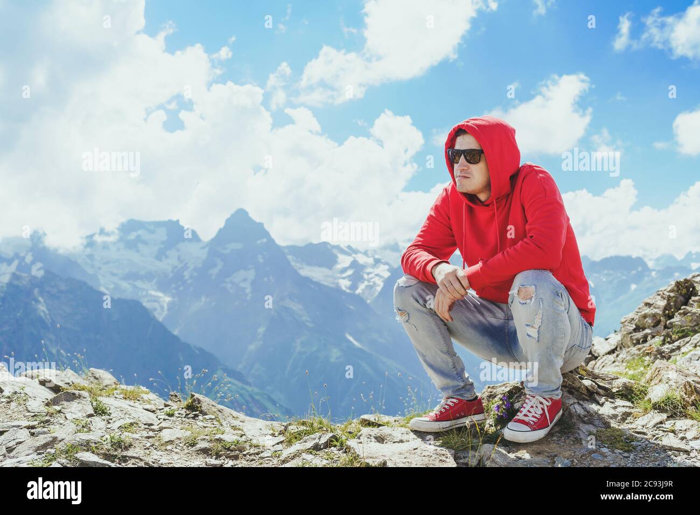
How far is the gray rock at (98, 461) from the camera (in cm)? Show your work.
Endpoints: (77, 462), (118, 465)
Physical span ≈ 36.9 cm
Apparent span = sqrt((118 - 77)^2 + (465 - 462)^2) = 41 px
Focal length ≈ 470 px
Depth = focal length * physical span / apparent span = 470 * 36.9 / 41 = 423.0 cm
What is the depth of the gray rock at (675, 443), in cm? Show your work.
Endpoints: (664, 435), (688, 453)
Physical span ≈ 27.7 cm
Apparent span = sqrt((688 - 664)^2 + (453 - 435)^2) = 30 px
Depth = focal length * physical span / apparent span = 470 * 27.7 / 30 = 434.0 cm
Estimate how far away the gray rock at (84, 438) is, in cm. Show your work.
Endpoints: (67, 439), (104, 436)
Physical span ≈ 38.5 cm
Apparent span = sqrt((104 - 67)^2 + (439 - 436)^2) = 37 px
Depth = focal length * physical span / apparent span = 470 * 38.5 / 37 = 489.1 cm
